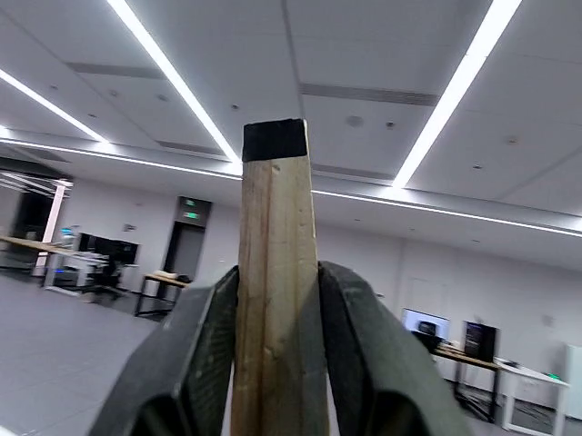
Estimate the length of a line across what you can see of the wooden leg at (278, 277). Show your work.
Actual size: about 2.5 cm
Endpoints: (240, 277), (316, 277)
Size in the image = 316 - 240 = 76 px
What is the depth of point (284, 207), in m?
0.10
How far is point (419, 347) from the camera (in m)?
0.06
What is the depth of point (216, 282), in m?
0.08
